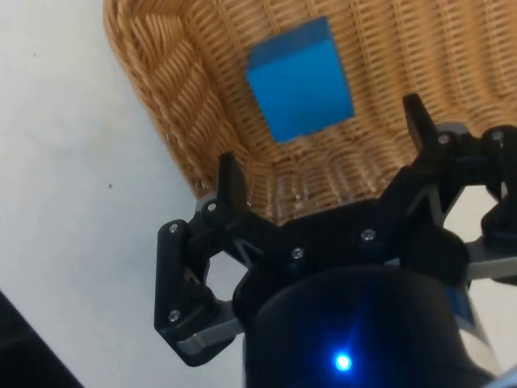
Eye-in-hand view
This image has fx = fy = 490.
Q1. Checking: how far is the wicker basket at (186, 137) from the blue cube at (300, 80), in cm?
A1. 8.3 centimeters

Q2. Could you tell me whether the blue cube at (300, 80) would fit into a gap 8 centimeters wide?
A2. Yes

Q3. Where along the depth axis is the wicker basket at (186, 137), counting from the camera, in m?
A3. 0.309 meters

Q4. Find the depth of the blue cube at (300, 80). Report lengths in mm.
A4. 271 millimeters

